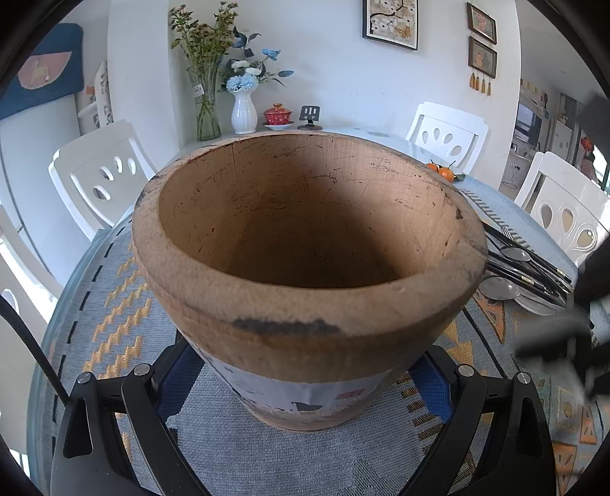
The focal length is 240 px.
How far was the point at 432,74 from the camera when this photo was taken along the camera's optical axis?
72.7 centimetres

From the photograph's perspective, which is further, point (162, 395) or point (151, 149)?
point (151, 149)

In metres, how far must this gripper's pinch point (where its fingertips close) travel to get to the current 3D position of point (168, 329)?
0.106

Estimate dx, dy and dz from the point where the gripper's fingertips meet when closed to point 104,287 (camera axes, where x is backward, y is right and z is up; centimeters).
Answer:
(-4.6, -20.4, 0.1)

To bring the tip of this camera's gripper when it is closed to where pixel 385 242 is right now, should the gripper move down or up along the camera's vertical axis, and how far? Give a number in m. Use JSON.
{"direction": "up", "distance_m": 0.040}

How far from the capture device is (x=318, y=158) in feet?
0.305

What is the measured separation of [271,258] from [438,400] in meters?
0.102

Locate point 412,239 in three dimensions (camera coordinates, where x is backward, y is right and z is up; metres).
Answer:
(-0.081, 0.042, 0.006)

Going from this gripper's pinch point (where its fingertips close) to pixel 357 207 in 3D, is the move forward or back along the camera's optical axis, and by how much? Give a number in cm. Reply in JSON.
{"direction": "back", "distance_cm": 3.1}

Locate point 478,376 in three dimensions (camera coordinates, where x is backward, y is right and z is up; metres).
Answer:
(-0.060, 0.065, -0.045)

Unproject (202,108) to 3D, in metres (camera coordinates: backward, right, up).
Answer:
(-0.650, -0.349, 0.513)

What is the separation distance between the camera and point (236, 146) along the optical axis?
83mm

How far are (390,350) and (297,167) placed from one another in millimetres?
82

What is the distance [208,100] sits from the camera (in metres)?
0.640

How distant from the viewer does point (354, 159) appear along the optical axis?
0.088m

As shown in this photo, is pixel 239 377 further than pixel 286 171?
No

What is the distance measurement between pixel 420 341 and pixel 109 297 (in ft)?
0.816

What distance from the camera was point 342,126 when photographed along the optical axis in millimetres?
844

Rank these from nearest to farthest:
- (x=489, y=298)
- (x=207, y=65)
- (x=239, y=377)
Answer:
(x=239, y=377) < (x=489, y=298) < (x=207, y=65)

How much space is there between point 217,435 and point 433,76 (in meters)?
1.324

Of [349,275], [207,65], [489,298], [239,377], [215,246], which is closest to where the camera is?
[239,377]

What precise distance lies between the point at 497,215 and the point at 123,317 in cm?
51.9

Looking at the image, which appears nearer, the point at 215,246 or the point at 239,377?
the point at 239,377

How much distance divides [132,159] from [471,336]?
0.790 m

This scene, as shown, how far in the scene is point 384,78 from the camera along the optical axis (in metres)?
0.742

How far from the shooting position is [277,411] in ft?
0.220

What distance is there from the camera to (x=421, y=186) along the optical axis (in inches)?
2.80
